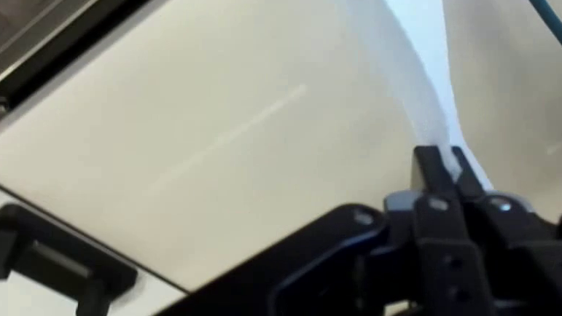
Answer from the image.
(1) What's the camera's distance to point 539,128? Round it.
Solution: 45 centimeters
(2) What depth would a depth sensor at the camera report for point 12,296? Round it.
Solution: 57 centimeters
(3) Please compare point 92,239 and point 472,27 and say which is nearer to the camera.
Solution: point 472,27
(4) How far apart, point to point, are point 472,27 and point 92,239? Round it.
Solution: 39 centimeters
(5) How far away does point 199,253 sit from the point where this was shot? Round it.
Solution: 54 centimeters
